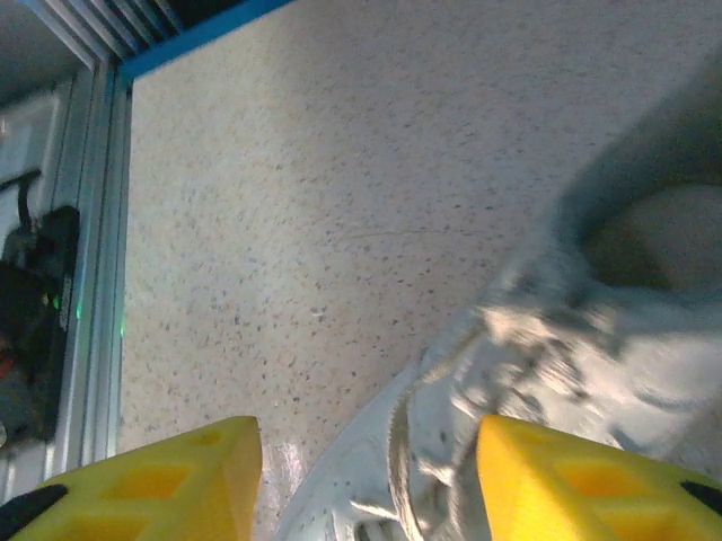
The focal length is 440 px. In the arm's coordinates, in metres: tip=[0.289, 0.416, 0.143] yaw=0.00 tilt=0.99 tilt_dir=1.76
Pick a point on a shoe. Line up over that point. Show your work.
Shoe: at (592, 340)
Spot straight below the gripper: (416, 465)
Gap right in the picture ≈ 0.054 m
Gap up in the picture ≈ 0.027 m
Picture right, in the arm's axes = (cos(yaw), sin(yaw)) = (cos(0.00), sin(0.00)) = (1.000, 0.000)
Picture up, in the arm's axes = (-sin(yaw), cos(yaw)) = (0.000, 1.000)
Move = gap right · picture right + gap up · picture up = 0.054 · (1.000, 0.000) + 0.027 · (0.000, 1.000) = (0.054, 0.027) m
Goal = tip + move = (0.289, 0.416) + (0.054, 0.027) = (0.343, 0.443) m
Distance to move = √(0.054² + 0.027²) = 0.060 m
Lined up already (within 0.02 m)? 0.060 ≥ 0.02, so no
